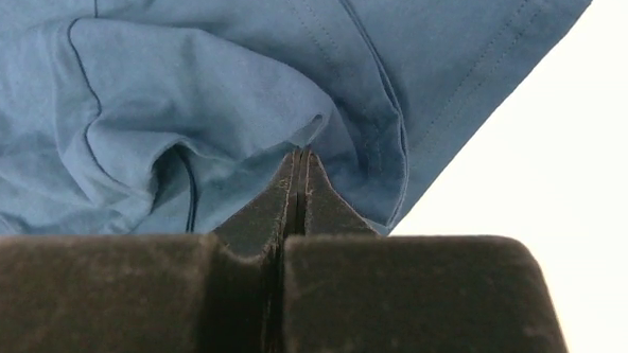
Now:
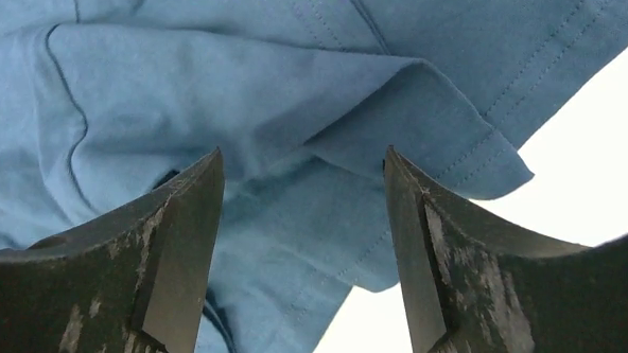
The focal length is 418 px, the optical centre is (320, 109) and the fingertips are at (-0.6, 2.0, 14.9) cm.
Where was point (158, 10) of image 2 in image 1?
[168, 4]
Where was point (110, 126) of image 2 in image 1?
[123, 109]
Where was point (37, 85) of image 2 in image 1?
[58, 73]
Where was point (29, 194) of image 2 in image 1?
[46, 172]
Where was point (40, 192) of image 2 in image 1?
[57, 170]
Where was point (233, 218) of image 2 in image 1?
[230, 191]
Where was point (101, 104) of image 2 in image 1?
[114, 90]
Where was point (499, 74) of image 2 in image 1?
[463, 59]
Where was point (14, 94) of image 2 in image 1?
[35, 82]
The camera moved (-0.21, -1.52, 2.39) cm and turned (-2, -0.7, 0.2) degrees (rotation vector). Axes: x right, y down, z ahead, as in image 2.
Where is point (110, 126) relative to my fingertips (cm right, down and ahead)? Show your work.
Same point in image 1: (123, 109)
Lens distortion: small
Corrected for the turn = (123, 109) rotated by (2, 0.7, -0.2) degrees = (129, 95)
Parallax in y = 95 − 126 = -31 px
Pixels from centre = 95 − 109 = -14 px
Depth = (focal length × move down − pixels from centre × move ahead) ÷ parallax = (418 × (-1.52) − (-14) × 2.39) ÷ (-31) = (-635.36 − (-33.46)) ÷ (-31) = -601.9 ÷ (-31) = 19.4 cm
Right of the camera = (x − centre x) × depth ÷ focal length = (110 − 320) × 19.4 ÷ 418 = -9.7 cm
Down from the camera = (y − centre y) × depth ÷ focal length = (126 − 109) × 19.4 ÷ 418 = 0.8 cm
Offset = (right, down, depth) − fingertips = (-9.7, 0.8, 19.4) − (-0.6, 2.0, 14.9) = (-9.1, -1.2, 4.5) cm
Between the fingers? no
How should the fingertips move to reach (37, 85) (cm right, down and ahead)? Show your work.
Same point in image 1: (58, 73)
Lens distortion: small
Corrected for the turn = (58, 73) rotated by (2, 0.7, -0.2) degrees = (64, 59)
Parallax in x = 64 − 37 = 27 px
Pixels from centre = 64 − 320 = -256 px
Depth = (focal length × move right − pixels from centre × move ahead) ÷ parallax = (418 × (-0.21) − (-256) × 2.39) ÷ 27 = (-87.78 − (-611.84)) ÷ 27 = 524.06 ÷ 27 = 19.4 cm
Right of the camera ≈ -13.3 cm
Down from the camera ≈ -1.1 cm
Offset = (right, down, depth) − fingertips = (-13.3, -1.1, 19.4) − (-0.6, 2.0, 14.9) = (-12.7, -3.1, 4.5) cm
Between the fingers? no
